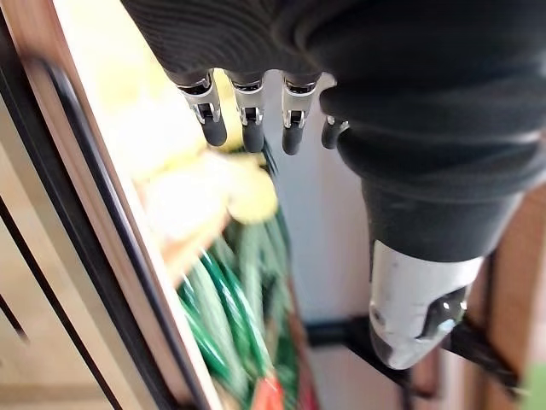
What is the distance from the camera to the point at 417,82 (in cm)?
4.7

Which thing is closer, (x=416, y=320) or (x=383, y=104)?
(x=383, y=104)

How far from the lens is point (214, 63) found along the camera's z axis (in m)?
0.083

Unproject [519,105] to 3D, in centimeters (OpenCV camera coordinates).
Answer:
(4.0, -1.8, 4.4)

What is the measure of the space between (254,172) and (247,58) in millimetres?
366

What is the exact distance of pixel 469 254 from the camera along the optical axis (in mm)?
66

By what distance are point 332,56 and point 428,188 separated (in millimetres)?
37

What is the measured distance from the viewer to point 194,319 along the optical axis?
328 millimetres

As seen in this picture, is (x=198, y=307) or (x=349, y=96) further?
(x=198, y=307)

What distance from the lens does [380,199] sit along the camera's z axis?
68 mm

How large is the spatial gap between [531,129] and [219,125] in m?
0.147

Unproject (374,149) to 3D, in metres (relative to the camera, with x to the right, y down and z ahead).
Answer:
(0.022, -0.015, 0.060)

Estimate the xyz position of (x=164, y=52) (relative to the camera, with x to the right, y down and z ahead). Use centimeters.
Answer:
(-3.7, -5.0, 8.1)

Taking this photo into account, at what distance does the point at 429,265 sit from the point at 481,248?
0.013 metres

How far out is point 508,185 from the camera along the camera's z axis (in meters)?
0.054

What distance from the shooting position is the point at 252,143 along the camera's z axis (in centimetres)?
17.8

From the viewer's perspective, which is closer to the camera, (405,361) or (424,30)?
(424,30)

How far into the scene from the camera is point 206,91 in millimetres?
130

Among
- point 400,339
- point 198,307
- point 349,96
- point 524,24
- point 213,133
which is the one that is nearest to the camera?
point 524,24

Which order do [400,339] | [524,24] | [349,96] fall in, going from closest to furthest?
[524,24] < [349,96] < [400,339]

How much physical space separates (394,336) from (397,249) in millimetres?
34

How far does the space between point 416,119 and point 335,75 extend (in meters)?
0.026

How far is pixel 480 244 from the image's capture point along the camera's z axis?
0.065 metres
